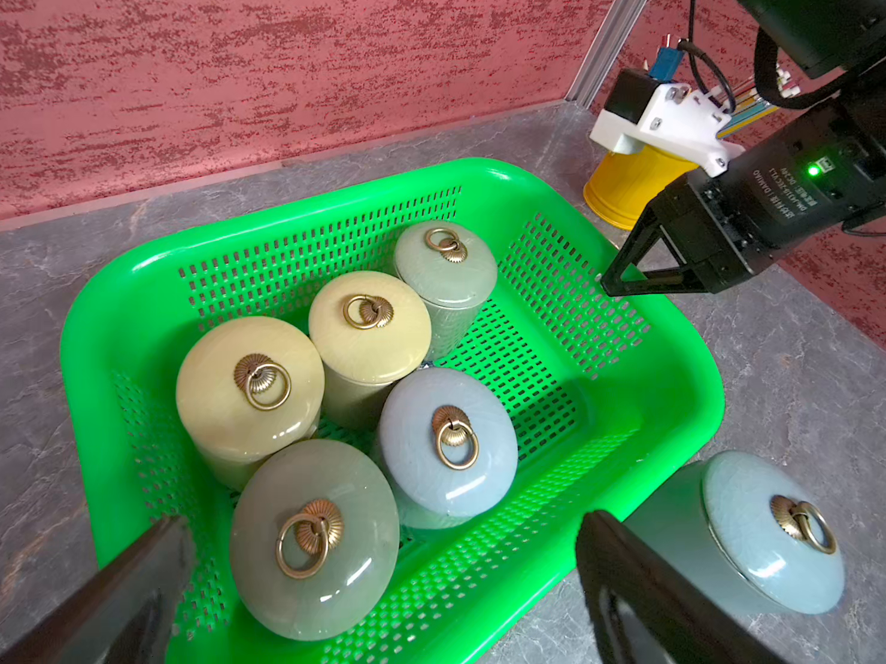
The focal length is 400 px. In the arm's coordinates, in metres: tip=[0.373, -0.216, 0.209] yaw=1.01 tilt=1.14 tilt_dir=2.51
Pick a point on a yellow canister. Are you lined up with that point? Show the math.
Yellow canister: pixel (248, 389)
Spot straight below the gripper: (344, 582)
Offset right in the image ≈ -0.057 m
Offset up in the image ≈ 0.081 m
Image right, in the arm's axes = (cos(yaw), sin(yaw)) = (cos(1.01), sin(1.01)) = (0.532, 0.847)
Image up, in the arm's axes = (-sin(yaw), cos(yaw)) = (-0.847, 0.532)
Move = offset right × image right + offset up × image up = -0.057 × (0.532, 0.847) + 0.081 × (-0.847, 0.532) = (-0.099, -0.005) m
Target = tip + move = (0.373, -0.216) + (-0.099, -0.005) = (0.274, -0.221) m
Length of the move = √((-0.099)² + (-0.005)²) = 0.099 m
Lined up (within 0.02 m)? 0.099 ≥ 0.02, so no
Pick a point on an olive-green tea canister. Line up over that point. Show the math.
Olive-green tea canister: pixel (314, 538)
Spot straight below the gripper: (344, 582)
Offset right in the image ≈ -0.015 m
Offset up in the image ≈ 0.016 m
Image right, in the arm's axes = (cos(yaw), sin(yaw)) = (cos(1.01), sin(1.01)) = (0.532, 0.847)
Image up, in the arm's axes = (-sin(yaw), cos(yaw)) = (-0.847, 0.532)
Move = offset right × image right + offset up × image up = -0.015 × (0.532, 0.847) + 0.016 × (-0.847, 0.532) = (-0.022, -0.004) m
Target = tip + move = (0.373, -0.216) + (-0.022, -0.004) = (0.351, -0.220) m
Length of the move = √((-0.022)² + (-0.004)²) = 0.022 m
Lined up to begin with (within 0.02 m)? 0.022 ≥ 0.02, so no
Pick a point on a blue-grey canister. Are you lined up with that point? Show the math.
Blue-grey canister: pixel (448, 444)
Spot straight below the gripper: (344, 582)
Offset right in the image ≈ 0.053 m
Offset up in the image ≈ 0.060 m
Image right, in the arm's axes = (cos(yaw), sin(yaw)) = (cos(1.01), sin(1.01)) = (0.532, 0.847)
Image up, in the arm's axes = (-sin(yaw), cos(yaw)) = (-0.847, 0.532)
Move = offset right × image right + offset up × image up = 0.053 × (0.532, 0.847) + 0.060 × (-0.847, 0.532) = (-0.023, 0.077) m
Target = tip + move = (0.373, -0.216) + (-0.023, 0.077) = (0.350, -0.139) m
Length of the move = √((-0.023)² + 0.077²) = 0.080 m
Lined up (within 0.02 m)? 0.080 ≥ 0.02, so no
